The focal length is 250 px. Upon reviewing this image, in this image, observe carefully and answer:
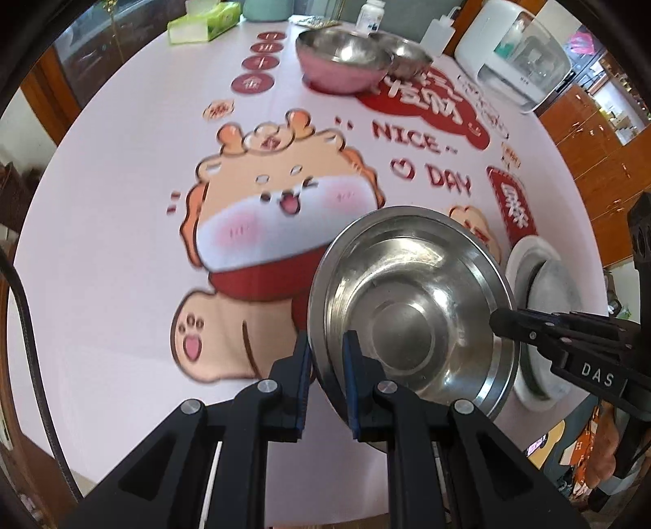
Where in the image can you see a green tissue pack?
[203, 24]

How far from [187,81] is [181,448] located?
390 mm

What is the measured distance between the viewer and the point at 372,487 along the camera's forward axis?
153mm

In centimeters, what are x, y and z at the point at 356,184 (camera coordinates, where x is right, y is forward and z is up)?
(3.0, 22.1, 8.4)

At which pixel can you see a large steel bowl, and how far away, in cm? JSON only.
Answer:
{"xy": [411, 305], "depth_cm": 17.4}

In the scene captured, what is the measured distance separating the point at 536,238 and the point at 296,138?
12.88 inches

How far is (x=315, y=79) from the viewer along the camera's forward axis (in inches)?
9.10

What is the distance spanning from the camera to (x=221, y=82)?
0.233 meters

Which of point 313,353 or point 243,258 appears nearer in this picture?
point 313,353

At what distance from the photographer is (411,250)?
6.36 inches

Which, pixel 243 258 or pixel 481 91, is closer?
pixel 243 258

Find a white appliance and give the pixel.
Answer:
(517, 53)

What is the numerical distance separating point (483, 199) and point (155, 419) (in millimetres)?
409

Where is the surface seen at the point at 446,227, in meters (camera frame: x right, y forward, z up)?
(0.081, 0.150, 0.032)

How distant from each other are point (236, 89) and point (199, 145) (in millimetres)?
108

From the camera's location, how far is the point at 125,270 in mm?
160

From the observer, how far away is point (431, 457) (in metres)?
0.046

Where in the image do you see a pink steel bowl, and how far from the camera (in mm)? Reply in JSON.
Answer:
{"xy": [341, 61], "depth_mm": 190}

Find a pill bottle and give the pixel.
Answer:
(372, 14)

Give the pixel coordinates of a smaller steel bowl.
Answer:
(407, 55)

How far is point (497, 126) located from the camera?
1.125ft

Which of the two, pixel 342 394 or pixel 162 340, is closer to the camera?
pixel 342 394

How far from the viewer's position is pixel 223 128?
0.696ft
